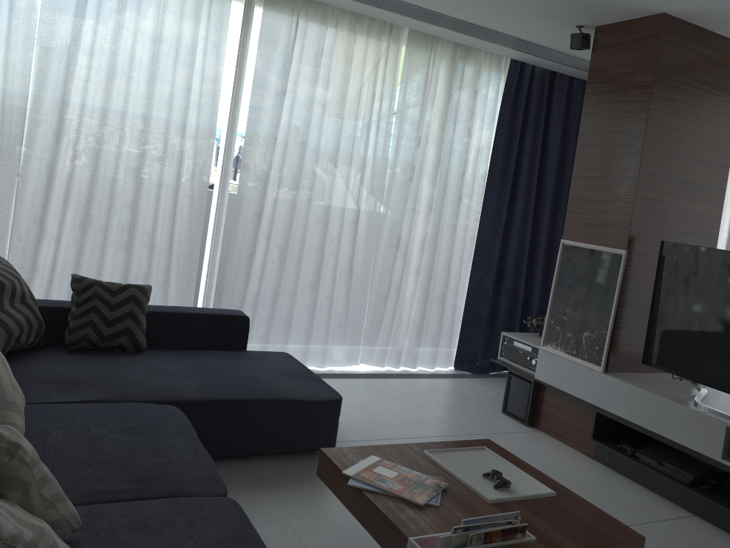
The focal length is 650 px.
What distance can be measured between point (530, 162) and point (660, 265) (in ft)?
6.41

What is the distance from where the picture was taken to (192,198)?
422 cm

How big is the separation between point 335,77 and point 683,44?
7.30 ft

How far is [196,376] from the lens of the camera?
317cm

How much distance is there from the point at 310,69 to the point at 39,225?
1987mm

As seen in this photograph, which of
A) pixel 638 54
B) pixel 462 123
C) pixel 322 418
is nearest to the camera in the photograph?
pixel 322 418

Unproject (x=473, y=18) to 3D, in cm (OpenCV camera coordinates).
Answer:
(72, -167, 415)

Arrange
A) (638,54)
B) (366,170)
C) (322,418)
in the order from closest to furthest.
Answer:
(322,418) → (638,54) → (366,170)

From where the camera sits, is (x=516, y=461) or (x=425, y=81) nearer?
(x=516, y=461)

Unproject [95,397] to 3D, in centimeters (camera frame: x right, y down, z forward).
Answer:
(-112, 51, 276)

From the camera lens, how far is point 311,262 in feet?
15.3

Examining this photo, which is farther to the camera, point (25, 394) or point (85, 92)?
point (85, 92)

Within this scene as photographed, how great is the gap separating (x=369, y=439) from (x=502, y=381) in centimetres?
197

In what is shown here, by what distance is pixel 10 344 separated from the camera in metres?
2.95

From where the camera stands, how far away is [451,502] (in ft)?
7.29

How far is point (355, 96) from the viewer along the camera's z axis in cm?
459

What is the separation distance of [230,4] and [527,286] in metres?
3.30

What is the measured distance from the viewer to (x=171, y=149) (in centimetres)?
414

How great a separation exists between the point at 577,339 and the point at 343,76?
91.6 inches

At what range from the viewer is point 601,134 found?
3.88 m

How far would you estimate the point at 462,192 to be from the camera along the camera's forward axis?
5.09 metres

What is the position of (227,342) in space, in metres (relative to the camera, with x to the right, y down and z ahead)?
(-0.80, 0.39, 3.83)

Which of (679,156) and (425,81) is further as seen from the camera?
(425,81)
